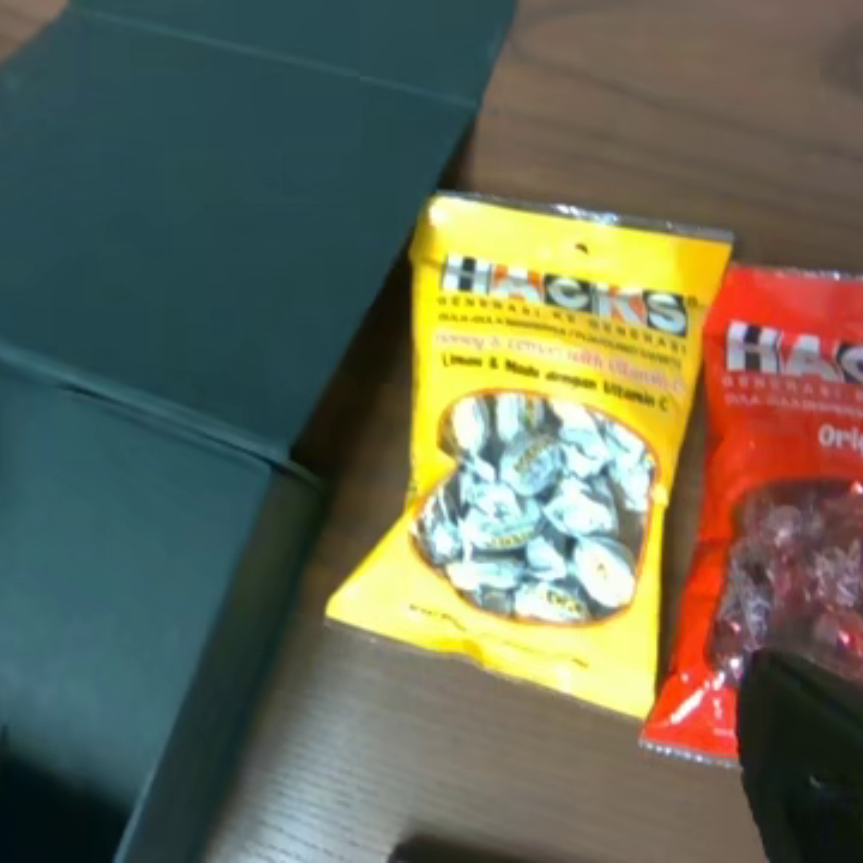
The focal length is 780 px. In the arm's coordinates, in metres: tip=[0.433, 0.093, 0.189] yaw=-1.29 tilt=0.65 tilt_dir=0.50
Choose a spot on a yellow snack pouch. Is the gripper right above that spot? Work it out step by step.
Yellow snack pouch: pixel (507, 578)
Spot straight below the gripper: (437, 632)
Error right in the image ≈ 0.023 m
Error up in the image ≈ 0.018 m
Image right, in the arm's axes = (cos(yaw), sin(yaw)) = (cos(-1.29), sin(-1.29)) = (0.277, -0.961)
Image up, in the arm's axes = (-sin(yaw), cos(yaw)) = (0.961, 0.277)
Move = error right · image right + error up · image up = 0.023 · (0.277, -0.961) + 0.018 · (0.961, 0.277) = (0.024, -0.017) m
New position = tip + move = (0.433, 0.093) + (0.024, -0.017) = (0.457, 0.076) m
Distance to move = √(0.024² + (-0.017)²) = 0.029 m
Lined up (within 0.02 m)? 0.029 ≥ 0.02, so no
